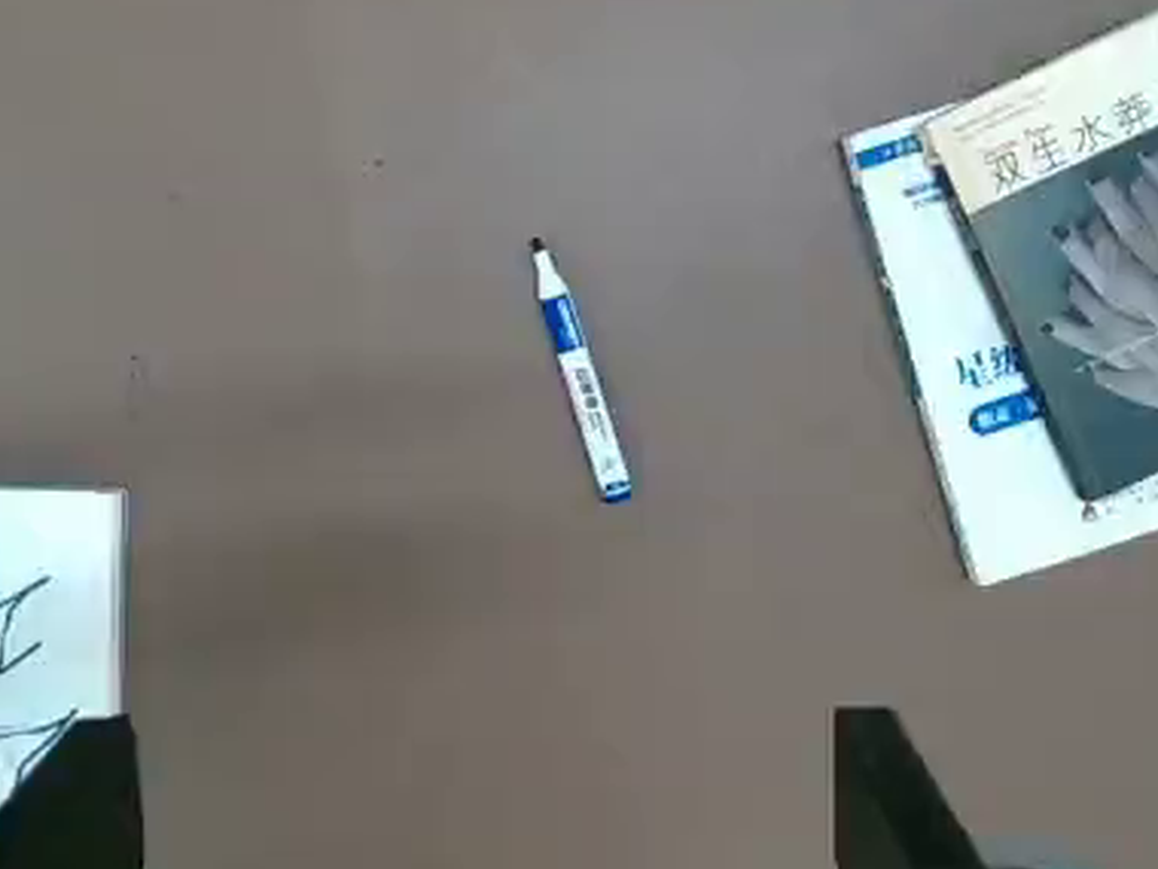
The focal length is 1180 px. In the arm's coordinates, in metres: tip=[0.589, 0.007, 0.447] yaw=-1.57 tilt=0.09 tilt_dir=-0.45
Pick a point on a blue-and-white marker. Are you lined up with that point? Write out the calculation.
Blue-and-white marker: at (553, 297)
Where the gripper would land: (514, 380)
Offset right in the image: about 0.019 m
Offset up in the image: about 0.042 m
Image right, in the arm's axes = (cos(yaw), sin(yaw)) = (cos(-1.57), sin(-1.57)) = (0.001, -1.000)
Image up, in the arm's axes = (-sin(yaw), cos(yaw)) = (1.000, 0.001)
Move = offset right * image right + offset up * image up = 0.019 * (0.001, -1.000) + 0.042 * (1.000, 0.001) = (0.042, -0.019) m
New position = tip + move = (0.589, 0.007) + (0.042, -0.019) = (0.631, -0.012) m
Distance to move = sqrt(0.042^2 + (-0.019)^2) = 0.046 m
Lined up (within 0.02 m)? 0.046 >= 0.02, so no
